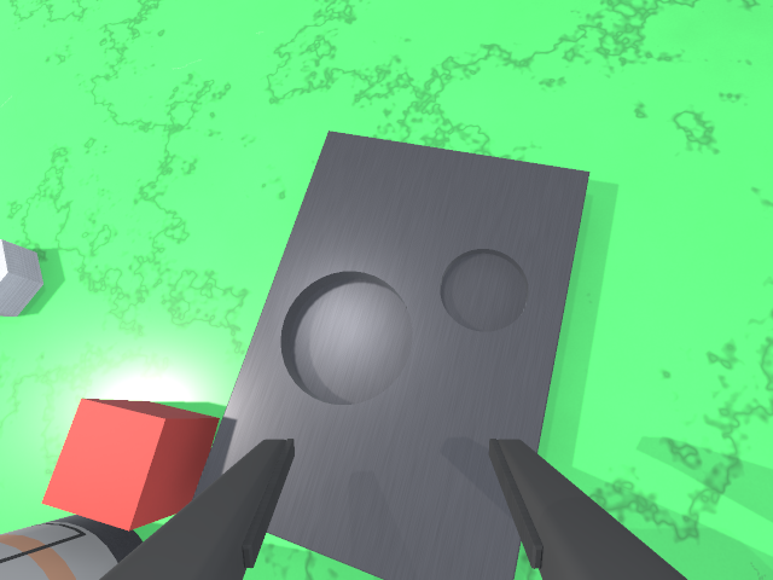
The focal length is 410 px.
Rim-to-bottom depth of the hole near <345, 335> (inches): 0.4
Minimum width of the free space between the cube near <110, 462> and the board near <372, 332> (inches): 0.3
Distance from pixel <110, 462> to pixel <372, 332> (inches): 3.8
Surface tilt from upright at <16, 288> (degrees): 0
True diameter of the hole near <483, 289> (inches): 1.2
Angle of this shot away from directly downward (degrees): 19
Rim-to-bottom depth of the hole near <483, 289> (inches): 0.2
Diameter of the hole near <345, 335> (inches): 2.0
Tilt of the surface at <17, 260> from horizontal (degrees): 90
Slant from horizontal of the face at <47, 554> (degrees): 90
